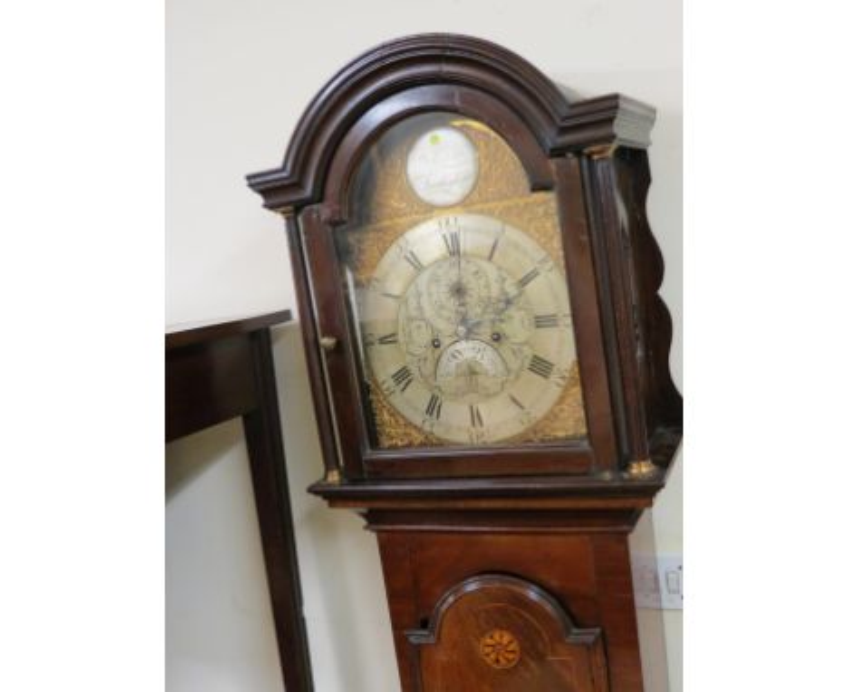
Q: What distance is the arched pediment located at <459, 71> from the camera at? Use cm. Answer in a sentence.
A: The estimated depth of the arched pediment located at <459, 71> from the camera is 151.6 centimetres.
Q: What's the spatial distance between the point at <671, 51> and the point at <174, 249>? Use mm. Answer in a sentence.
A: A straight line from the point at <671, 51> to the point at <174, 249> would be 858 millimetres long.
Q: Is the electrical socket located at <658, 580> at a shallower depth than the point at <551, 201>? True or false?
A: False.
